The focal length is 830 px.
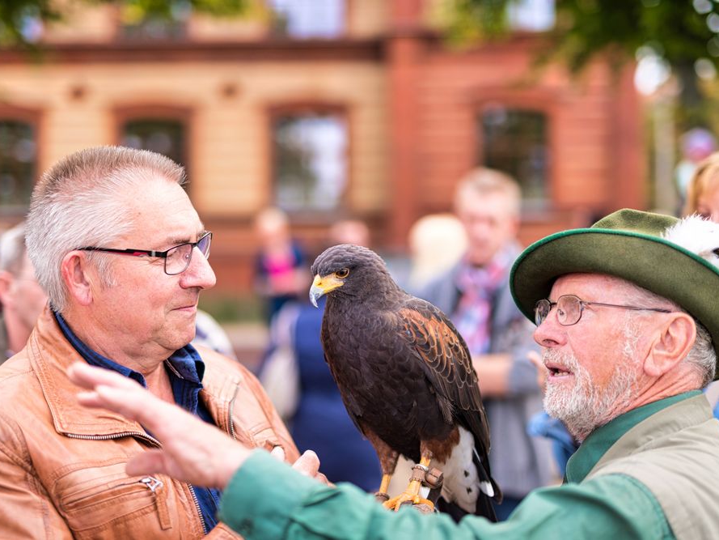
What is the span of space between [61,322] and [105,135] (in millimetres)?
15892

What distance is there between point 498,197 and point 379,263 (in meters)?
2.43

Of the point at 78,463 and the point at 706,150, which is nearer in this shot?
the point at 78,463

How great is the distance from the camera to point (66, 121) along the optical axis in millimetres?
17135

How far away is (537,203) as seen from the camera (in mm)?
17294

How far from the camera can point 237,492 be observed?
1.56 meters

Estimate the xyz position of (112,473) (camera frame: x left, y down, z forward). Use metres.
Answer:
(0.61, 0.50, 2.03)

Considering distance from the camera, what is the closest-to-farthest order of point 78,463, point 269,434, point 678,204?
1. point 78,463
2. point 269,434
3. point 678,204

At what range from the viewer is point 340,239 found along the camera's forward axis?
8990mm

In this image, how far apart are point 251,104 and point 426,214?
14.2ft

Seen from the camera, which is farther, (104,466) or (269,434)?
(269,434)

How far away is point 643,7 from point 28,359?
570 centimetres

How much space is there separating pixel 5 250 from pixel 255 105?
46.5 ft

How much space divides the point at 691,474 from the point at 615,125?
52.4 ft

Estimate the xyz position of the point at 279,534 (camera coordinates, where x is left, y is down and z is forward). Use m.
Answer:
(0.15, 0.49, 1.55)

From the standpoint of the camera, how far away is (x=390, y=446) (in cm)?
260

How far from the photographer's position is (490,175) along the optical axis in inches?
202

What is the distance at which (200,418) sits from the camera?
252cm

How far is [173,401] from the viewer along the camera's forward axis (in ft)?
8.20

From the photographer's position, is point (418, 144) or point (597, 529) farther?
point (418, 144)

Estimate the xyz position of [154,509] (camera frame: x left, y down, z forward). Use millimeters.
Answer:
(508, 594, 2057)

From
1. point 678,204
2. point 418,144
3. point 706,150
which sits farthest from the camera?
point 418,144

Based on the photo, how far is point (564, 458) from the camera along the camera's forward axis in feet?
12.4
